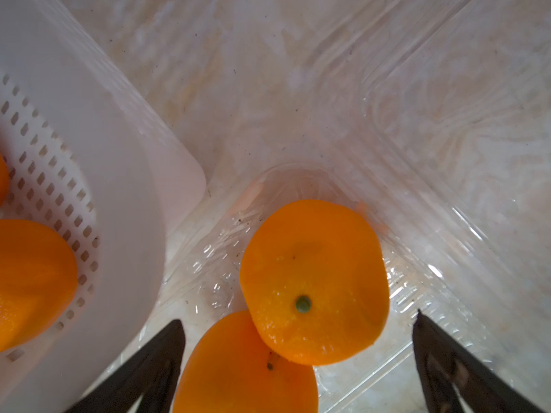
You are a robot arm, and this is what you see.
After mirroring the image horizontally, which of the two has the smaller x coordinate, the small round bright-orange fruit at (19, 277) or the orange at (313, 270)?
the orange

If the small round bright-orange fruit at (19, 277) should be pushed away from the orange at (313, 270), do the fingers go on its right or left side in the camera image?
right

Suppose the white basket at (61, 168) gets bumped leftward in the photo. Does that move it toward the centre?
no

